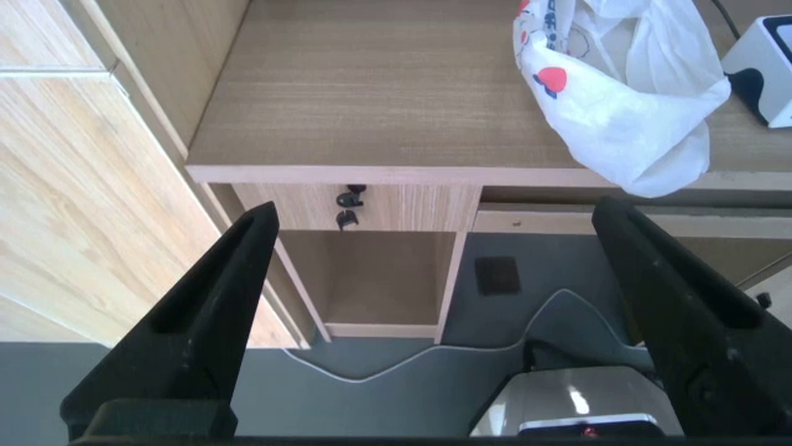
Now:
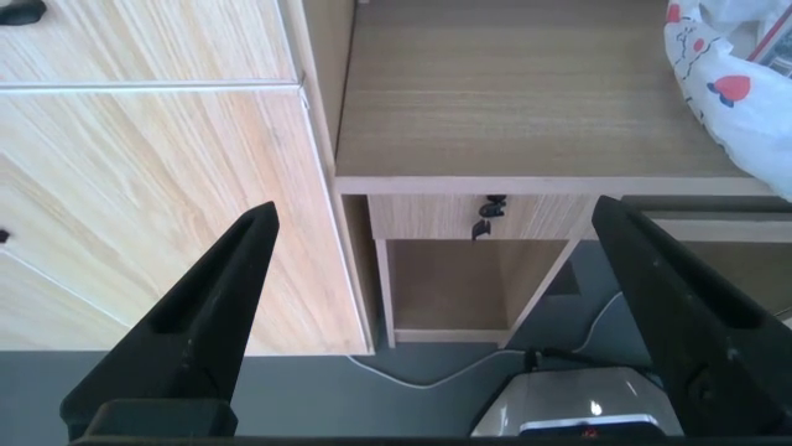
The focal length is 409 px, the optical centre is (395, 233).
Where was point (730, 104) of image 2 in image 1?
[554, 95]
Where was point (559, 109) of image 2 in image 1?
[422, 101]
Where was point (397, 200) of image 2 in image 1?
[262, 189]
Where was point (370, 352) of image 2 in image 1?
[302, 346]
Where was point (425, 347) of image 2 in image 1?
[360, 342]
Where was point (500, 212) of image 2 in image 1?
[358, 202]
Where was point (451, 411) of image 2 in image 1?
[380, 405]
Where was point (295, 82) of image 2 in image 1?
[103, 69]
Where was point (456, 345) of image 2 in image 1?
[391, 340]
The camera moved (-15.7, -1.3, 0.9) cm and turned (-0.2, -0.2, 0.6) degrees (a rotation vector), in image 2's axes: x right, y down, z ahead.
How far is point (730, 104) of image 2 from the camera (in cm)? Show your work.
Match in image 1: (554, 95)
Lens distortion: small
Corrected for the turn = (554, 95) rotated by (0.2, 0.2, -0.6) degrees = (554, 92)
Shift in x = 554 - 730 = -176 px
Pixels from centre = 554 - 395 = 159 px
Depth = (focal length * move right - pixels from centre * move ahead) / shift = (409 * (-15.7) - 159 * 0.9) / (-176) = (-6421.3 - 143.1) / (-176) = -6564.4 / (-176) = 37.3 cm
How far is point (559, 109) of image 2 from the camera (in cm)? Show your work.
Match in image 1: (422, 101)
Lens distortion: small
Corrected for the turn = (422, 101) rotated by (0.2, 0.2, -0.6) degrees = (422, 99)
Shift in x = 422 - 559 = -137 px
Pixels from centre = 422 - 395 = 27 px
Depth = (focal length * move right - pixels from centre * move ahead) / shift = (409 * (-15.7) - 27 * 0.9) / (-137) = (-6421.3 - 24.3) / (-137) = -6445.6 / (-137) = 47.0 cm
